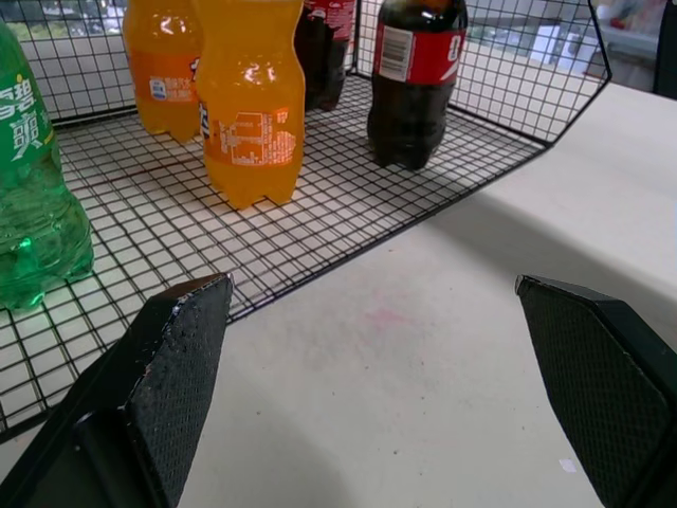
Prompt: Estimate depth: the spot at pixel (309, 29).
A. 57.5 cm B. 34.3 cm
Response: B. 34.3 cm

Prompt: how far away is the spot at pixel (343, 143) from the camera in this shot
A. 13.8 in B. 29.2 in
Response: A. 13.8 in

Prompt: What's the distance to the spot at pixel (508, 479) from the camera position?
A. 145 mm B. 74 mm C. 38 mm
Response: A. 145 mm

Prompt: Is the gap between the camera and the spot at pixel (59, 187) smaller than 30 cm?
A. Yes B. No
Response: A. Yes

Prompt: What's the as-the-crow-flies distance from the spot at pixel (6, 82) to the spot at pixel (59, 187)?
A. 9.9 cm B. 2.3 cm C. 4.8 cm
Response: C. 4.8 cm

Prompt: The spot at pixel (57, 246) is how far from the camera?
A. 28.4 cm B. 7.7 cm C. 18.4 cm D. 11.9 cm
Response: C. 18.4 cm

